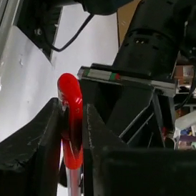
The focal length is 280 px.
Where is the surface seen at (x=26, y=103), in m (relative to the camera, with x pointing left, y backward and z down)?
(0.109, -0.426, 0.009)

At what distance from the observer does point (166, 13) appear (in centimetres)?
27.4

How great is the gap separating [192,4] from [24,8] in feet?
0.829

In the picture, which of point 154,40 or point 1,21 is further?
point 1,21

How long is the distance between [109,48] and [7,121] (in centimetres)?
51.7

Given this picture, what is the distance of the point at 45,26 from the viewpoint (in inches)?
18.44

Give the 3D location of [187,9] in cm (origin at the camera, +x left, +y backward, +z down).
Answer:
(-8.5, -26.5, -8.4)

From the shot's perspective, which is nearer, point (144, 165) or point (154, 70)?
point (144, 165)

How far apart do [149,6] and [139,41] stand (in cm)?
4.8

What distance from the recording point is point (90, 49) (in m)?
0.686

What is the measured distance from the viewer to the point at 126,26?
895 mm

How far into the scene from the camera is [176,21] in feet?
0.886

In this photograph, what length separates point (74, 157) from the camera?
14.3cm

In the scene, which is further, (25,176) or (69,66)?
(69,66)

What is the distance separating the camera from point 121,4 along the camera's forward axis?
418mm

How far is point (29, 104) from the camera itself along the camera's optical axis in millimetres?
435

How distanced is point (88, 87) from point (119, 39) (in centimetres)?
72.9
